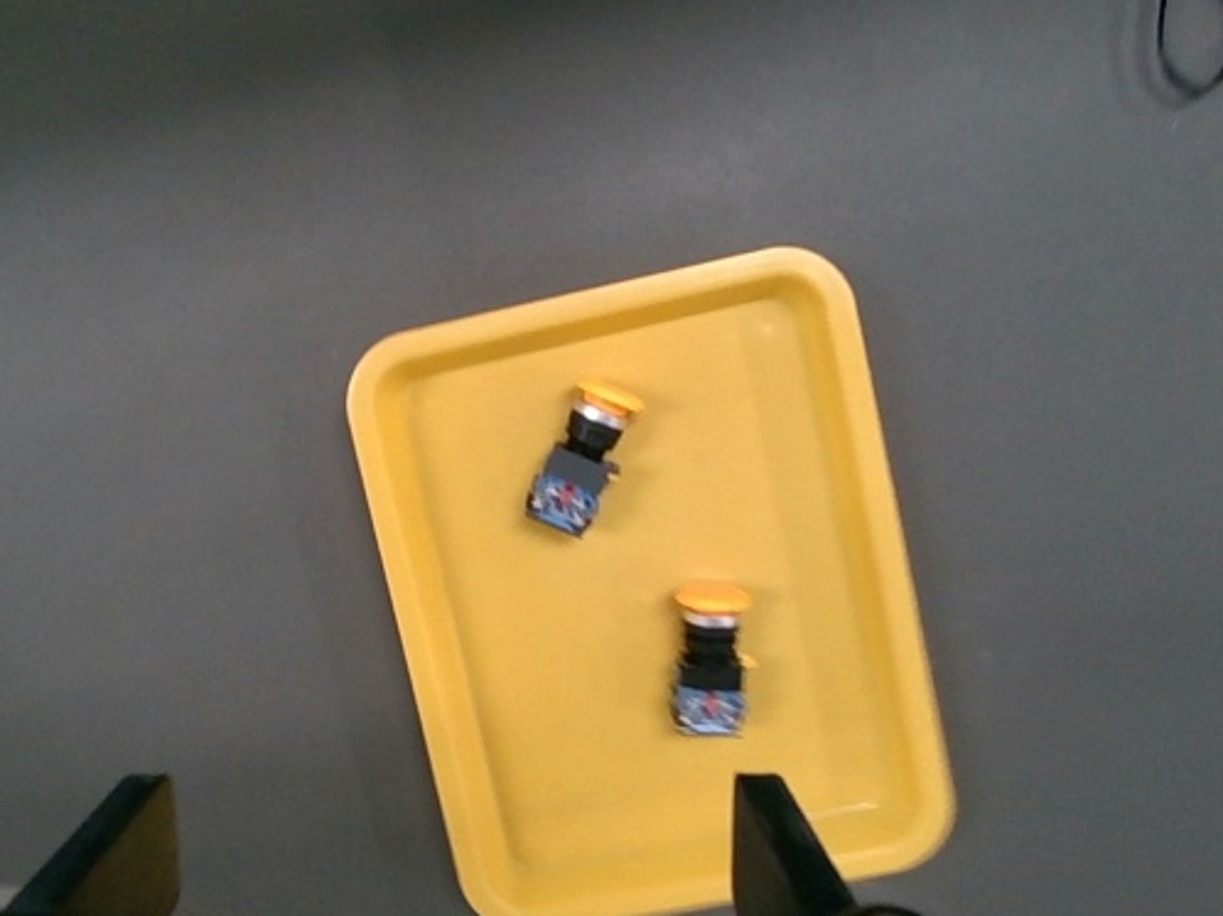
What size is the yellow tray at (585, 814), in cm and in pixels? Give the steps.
Physical size ≈ 33.6 cm
Edge pixels: (586, 292), (721, 899)
Apparent size = √((721 − 586)² + (899 − 292)²) = 622 px
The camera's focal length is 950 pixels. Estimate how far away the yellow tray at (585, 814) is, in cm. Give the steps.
Depth = focal length × physical size / apparent size = 950 × 33.6 / 622 = 51.3 cm
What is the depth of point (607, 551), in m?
0.523
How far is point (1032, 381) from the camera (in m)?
0.500
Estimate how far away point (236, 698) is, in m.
0.551
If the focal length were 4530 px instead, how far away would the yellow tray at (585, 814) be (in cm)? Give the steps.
Depth = focal length × physical size / apparent size = 4530 × 33.6 / 622 = 244.7 cm
